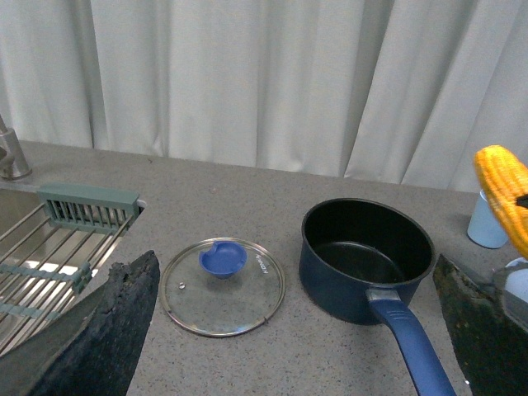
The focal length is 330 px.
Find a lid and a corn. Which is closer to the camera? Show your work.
Lid: at (211, 304), depth ≈ 42.2 cm
Corn: at (501, 173), depth ≈ 33.0 cm
Compare the depths: 33.0 < 42.2
Answer: corn
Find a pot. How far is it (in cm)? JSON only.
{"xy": [367, 255], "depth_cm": 51.0}
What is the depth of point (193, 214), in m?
0.585
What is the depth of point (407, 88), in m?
0.615
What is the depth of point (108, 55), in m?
0.640
